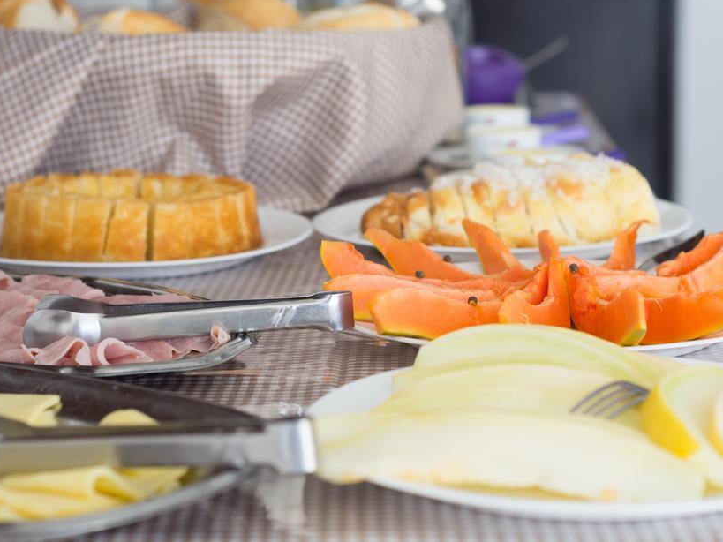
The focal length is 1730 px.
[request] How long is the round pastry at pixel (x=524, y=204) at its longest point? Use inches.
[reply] 9.3 inches
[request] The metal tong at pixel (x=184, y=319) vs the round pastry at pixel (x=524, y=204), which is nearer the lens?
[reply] the metal tong
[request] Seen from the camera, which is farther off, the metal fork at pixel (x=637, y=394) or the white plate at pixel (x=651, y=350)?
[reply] the white plate
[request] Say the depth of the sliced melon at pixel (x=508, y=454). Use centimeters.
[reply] 80.3 centimeters
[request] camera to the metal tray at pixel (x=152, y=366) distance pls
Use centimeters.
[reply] 97.5 centimeters
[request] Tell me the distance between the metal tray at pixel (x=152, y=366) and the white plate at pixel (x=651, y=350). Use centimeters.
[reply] 29.2 centimeters
